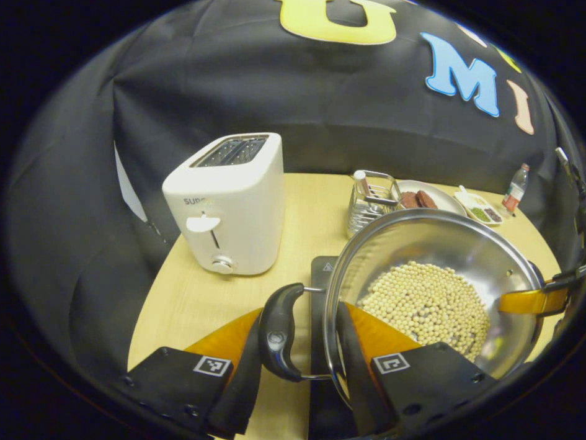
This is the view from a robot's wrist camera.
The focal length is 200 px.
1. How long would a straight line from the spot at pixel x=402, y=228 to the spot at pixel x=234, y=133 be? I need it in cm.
48.9
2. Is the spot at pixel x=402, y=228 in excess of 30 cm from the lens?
no
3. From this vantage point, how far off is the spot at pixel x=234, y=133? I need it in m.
0.479
